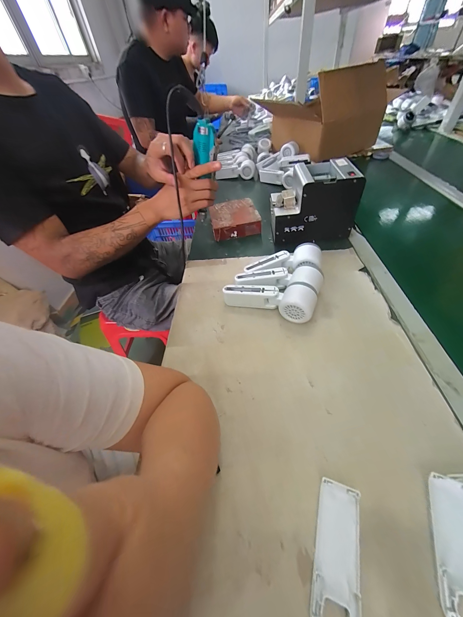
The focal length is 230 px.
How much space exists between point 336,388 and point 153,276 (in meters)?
0.600

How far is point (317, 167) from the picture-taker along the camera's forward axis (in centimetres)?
53.7

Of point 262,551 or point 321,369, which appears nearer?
point 262,551

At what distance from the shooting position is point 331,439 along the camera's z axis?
28.8 cm

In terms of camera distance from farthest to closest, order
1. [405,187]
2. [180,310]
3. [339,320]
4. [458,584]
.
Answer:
[405,187] → [180,310] → [339,320] → [458,584]

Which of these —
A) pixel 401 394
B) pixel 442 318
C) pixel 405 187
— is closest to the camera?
pixel 401 394

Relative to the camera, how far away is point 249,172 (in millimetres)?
858

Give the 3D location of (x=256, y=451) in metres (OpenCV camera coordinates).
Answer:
(0.031, 0.177, 0.286)

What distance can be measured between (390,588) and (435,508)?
0.273ft

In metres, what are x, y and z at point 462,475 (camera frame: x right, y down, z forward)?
(0.247, 0.177, 0.245)

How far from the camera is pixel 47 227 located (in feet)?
1.510

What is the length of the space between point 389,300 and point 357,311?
70mm

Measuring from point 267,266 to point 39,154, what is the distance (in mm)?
507

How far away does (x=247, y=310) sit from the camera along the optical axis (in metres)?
0.439

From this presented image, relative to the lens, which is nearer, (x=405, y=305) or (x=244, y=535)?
(x=244, y=535)

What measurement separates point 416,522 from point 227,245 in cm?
57.0

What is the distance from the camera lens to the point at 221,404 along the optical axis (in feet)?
1.070

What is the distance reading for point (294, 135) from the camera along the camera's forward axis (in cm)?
97.1

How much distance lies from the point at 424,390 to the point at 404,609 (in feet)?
0.718

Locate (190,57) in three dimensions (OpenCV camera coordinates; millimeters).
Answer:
(-220, -1353, 1170)

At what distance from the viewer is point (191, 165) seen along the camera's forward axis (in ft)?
1.491

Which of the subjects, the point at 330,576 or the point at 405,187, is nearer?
the point at 330,576

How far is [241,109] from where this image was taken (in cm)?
123.1
